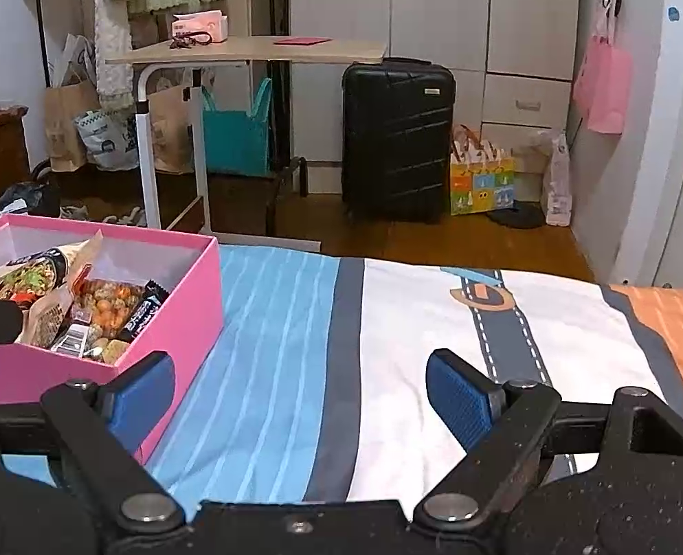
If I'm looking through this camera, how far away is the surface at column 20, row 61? around 1.51 meters
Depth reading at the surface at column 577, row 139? around 1.65 meters
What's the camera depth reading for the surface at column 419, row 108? around 1.52 meters
